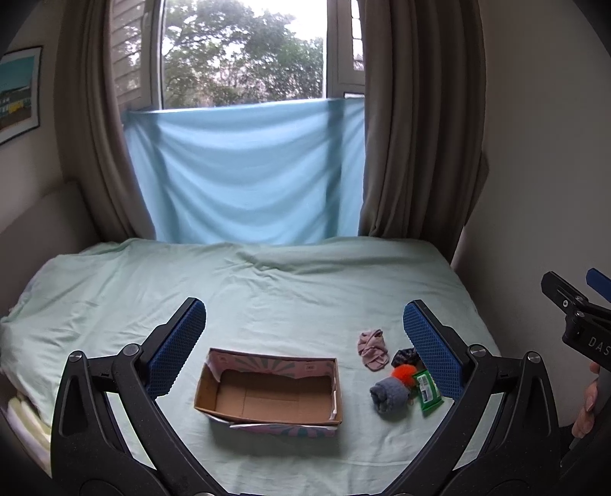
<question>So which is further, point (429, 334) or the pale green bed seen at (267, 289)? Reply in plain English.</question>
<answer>the pale green bed seen at (267, 289)</answer>
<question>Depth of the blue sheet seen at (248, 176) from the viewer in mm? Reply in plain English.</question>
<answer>It's roughly 1103 mm from the lens.</answer>
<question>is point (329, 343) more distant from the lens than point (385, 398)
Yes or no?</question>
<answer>yes</answer>
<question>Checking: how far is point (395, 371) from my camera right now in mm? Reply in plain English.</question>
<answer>About 498 mm from the camera.</answer>
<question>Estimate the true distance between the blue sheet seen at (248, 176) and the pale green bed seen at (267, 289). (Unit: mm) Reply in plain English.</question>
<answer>About 581 mm, straight-line.</answer>
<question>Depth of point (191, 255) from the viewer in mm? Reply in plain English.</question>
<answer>Close to 958 mm.</answer>
